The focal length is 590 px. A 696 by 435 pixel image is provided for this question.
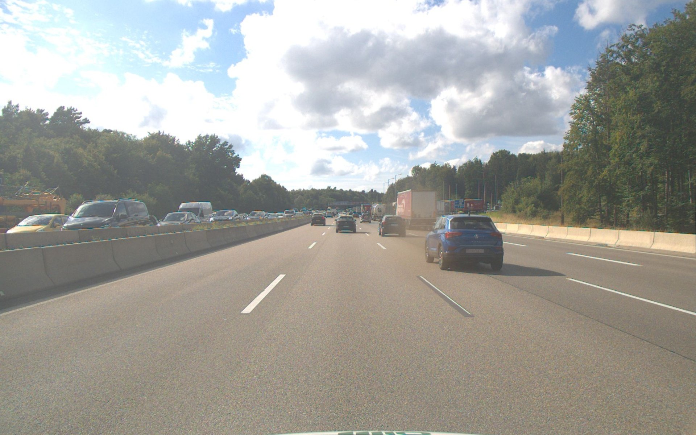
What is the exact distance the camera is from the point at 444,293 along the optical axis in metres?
11.9

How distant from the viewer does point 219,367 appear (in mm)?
5855

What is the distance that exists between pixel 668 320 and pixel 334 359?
547cm

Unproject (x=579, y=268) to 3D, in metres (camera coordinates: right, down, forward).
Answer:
(6.76, 1.54, 17.55)

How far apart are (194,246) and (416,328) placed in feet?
55.1

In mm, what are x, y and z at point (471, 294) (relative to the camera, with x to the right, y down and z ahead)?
(2305, 1501, 11488)

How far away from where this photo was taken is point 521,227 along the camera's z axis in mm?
47600

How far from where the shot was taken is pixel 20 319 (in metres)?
8.51

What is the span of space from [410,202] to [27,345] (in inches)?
2067

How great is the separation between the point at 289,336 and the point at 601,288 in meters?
8.02

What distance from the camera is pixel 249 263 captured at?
18.3 m

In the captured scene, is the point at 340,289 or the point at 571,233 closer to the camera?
the point at 340,289

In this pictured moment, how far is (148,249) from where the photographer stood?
1788 cm

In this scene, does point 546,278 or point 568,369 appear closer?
point 568,369

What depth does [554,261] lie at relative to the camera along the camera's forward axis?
65.4ft

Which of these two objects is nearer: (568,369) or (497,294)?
(568,369)

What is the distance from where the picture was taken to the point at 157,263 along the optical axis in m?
17.9

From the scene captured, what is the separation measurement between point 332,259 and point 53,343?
13.8 m

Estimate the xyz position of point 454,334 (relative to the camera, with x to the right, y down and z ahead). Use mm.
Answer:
(1294, 1481, 7529)

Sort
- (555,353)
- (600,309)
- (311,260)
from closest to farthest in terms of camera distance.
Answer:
(555,353)
(600,309)
(311,260)

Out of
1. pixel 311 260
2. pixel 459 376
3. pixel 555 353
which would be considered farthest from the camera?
pixel 311 260

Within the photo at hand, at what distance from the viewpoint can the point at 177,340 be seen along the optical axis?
712cm

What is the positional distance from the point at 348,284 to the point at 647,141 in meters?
68.2
